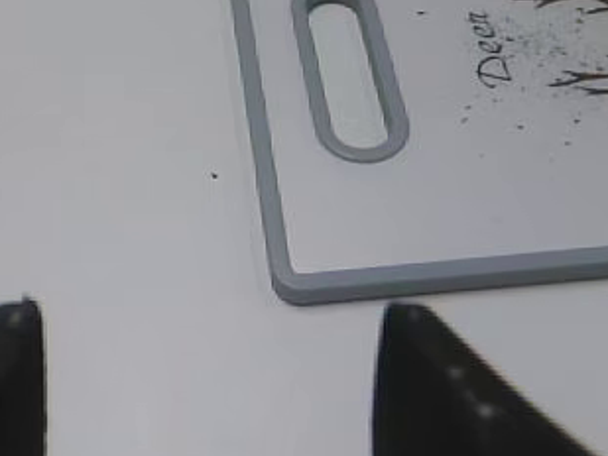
[INFO] the board seen at (502,256) range from camera: 0.38 meters
[INFO] 3D dist the point at (65,285) to the board seen at (502,256): 0.17 meters
[INFO] the point at (481,254) range from camera: 0.38 meters
[INFO] the point at (481,254) to the point at (250,445) dist: 0.11 meters
